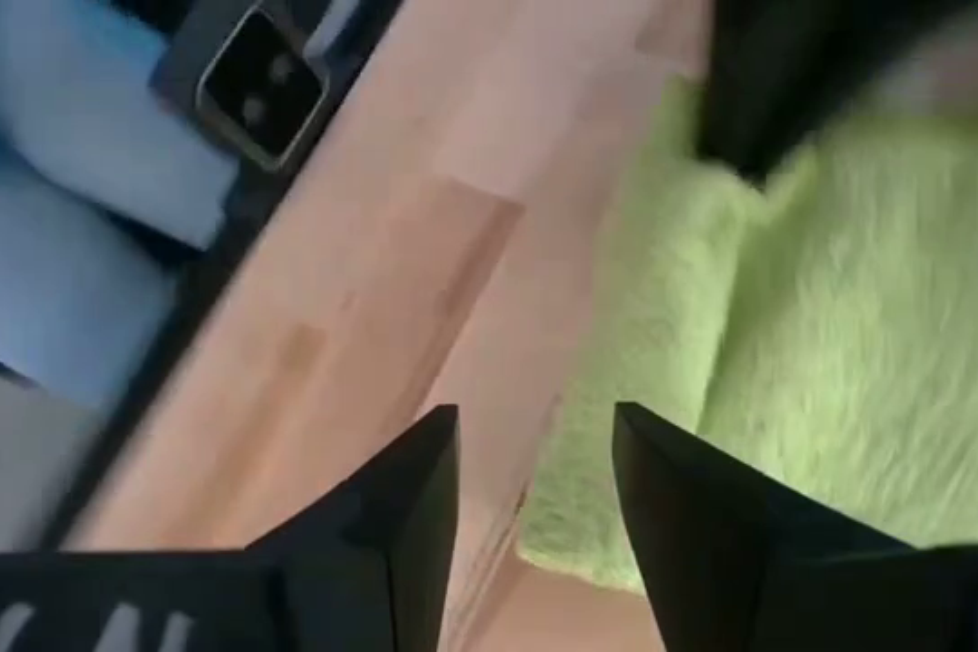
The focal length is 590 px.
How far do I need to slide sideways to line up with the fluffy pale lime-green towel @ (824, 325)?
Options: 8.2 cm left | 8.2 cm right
8.2 cm right
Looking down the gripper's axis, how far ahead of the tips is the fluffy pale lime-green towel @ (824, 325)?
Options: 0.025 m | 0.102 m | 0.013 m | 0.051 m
0.051 m
